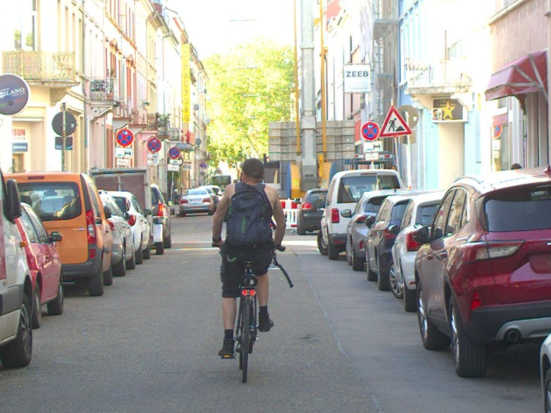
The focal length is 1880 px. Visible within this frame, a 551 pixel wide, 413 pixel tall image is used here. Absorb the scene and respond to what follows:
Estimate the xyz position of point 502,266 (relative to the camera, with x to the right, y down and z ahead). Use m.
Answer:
(1.78, 0.46, 14.73)

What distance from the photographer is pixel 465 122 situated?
60.3 m

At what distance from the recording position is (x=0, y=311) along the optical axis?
15.4 meters

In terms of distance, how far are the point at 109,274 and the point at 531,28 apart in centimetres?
1593

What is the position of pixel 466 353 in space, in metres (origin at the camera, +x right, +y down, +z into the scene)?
(1.55, 1.18, 15.22)

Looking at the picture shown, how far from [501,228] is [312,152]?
54871 mm

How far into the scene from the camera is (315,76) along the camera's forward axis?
6902cm

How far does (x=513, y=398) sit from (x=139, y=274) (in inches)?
737

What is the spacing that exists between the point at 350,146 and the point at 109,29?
11.4 metres

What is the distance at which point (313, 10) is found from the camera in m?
68.5

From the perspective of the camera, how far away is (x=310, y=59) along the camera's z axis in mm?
68725

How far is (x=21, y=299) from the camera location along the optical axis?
1539 centimetres

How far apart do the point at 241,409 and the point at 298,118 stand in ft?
187

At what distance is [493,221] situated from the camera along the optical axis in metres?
15.3

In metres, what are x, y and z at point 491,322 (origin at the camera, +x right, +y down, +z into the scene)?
(1.71, 0.91, 14.92)

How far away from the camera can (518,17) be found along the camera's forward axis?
42.0m

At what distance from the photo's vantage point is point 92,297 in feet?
86.4
